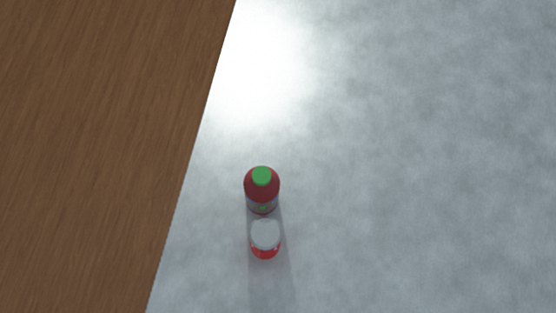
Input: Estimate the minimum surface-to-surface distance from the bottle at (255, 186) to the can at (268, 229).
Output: 2.8 cm
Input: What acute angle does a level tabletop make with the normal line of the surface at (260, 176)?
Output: 90°
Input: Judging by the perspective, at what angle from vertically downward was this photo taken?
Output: 19°
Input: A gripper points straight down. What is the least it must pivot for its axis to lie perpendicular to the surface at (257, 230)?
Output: 0°
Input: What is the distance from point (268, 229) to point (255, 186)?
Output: 7.0 cm
